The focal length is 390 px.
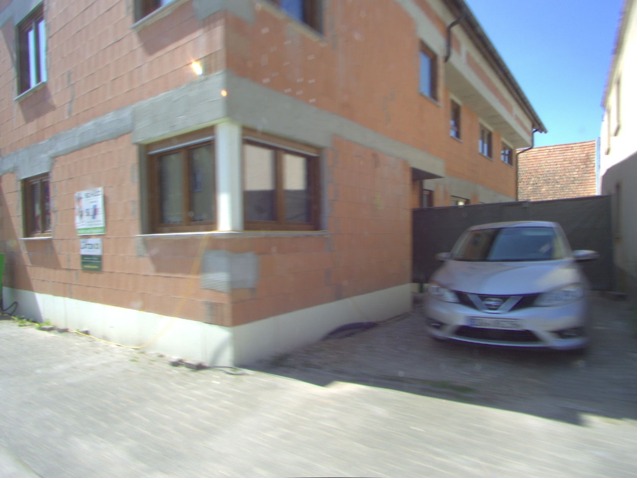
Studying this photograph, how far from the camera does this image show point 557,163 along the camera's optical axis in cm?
3433

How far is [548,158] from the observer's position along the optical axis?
115ft

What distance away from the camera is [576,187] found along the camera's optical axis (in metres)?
31.9

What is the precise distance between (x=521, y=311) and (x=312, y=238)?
2.85 meters

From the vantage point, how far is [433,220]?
376 inches

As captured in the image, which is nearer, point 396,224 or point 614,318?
point 614,318

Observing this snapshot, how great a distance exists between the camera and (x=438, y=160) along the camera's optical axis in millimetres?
9444

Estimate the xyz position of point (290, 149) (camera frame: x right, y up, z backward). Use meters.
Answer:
(-0.38, 1.18, -5.40)

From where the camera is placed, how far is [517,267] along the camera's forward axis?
14.7 ft

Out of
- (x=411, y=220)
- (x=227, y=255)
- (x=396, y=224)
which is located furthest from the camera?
(x=411, y=220)

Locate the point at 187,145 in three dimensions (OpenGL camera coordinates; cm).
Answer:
(-166, 113, -506)

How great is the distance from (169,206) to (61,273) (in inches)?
124

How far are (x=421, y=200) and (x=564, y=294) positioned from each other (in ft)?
21.6

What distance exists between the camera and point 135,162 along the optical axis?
18.4ft

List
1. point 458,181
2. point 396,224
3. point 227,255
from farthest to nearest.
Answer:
point 458,181
point 396,224
point 227,255

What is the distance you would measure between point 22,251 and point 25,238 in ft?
1.69

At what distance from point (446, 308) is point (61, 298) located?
6789 millimetres

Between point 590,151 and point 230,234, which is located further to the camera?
point 590,151

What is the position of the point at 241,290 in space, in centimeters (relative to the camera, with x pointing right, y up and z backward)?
(-89, -58, -456)

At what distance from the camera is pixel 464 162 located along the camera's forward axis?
13.5 m

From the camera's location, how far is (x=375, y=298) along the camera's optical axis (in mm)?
7005

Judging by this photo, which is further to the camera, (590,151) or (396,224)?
(590,151)

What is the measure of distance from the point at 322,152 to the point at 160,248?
8.66 feet
